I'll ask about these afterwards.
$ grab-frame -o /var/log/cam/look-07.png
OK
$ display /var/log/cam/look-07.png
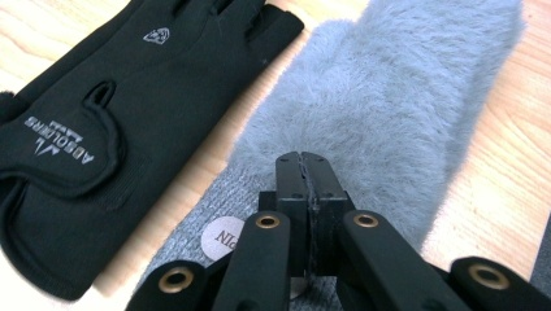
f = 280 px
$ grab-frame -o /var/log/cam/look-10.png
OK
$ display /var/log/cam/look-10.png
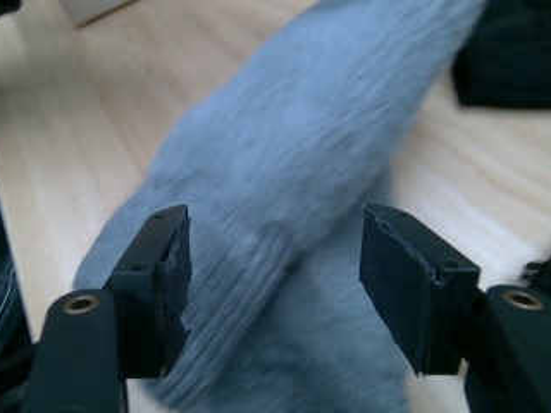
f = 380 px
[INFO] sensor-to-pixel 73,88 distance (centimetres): 26.1
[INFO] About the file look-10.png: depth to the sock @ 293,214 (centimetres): 15.9
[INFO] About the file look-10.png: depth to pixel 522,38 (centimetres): 21.9
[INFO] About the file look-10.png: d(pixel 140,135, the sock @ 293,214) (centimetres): 12.7
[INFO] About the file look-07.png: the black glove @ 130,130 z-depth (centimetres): 12.3
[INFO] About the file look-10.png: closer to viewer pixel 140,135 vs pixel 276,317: pixel 276,317
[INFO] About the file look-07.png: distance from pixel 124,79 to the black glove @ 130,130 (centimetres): 3.3
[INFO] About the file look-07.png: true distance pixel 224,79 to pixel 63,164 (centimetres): 7.8
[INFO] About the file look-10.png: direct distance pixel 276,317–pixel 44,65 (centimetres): 26.9
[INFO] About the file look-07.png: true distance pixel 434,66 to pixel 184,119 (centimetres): 13.1
